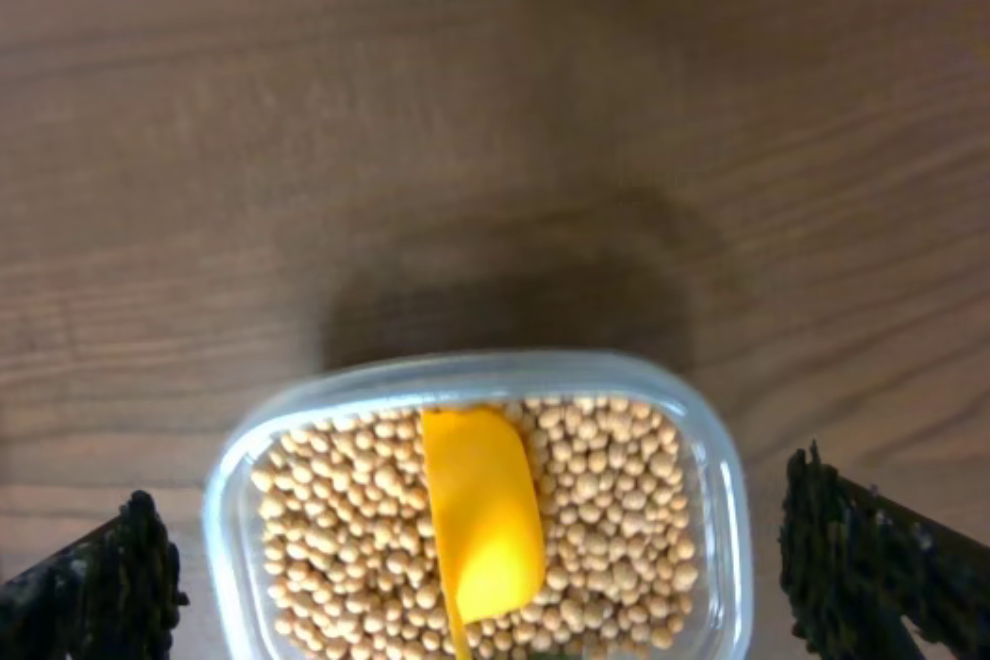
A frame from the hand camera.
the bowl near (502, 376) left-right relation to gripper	right
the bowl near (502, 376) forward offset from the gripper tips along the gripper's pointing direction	8.1 cm
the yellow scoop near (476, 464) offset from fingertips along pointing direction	7.8 cm
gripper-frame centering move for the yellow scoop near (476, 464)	0.6 cm right / 4.6 cm down
